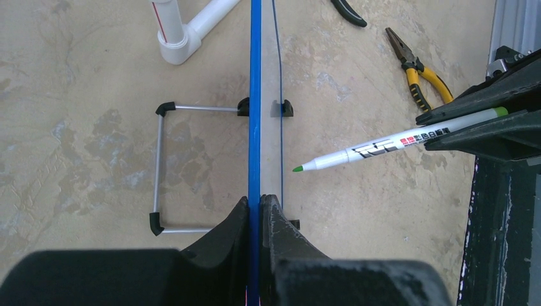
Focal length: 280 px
The approach depth from the fingertips to the marker at pixel (x=416, y=136) is about 0.038 metres.
Relative to my fingers, the marker at pixel (x=416, y=136) is on my right.
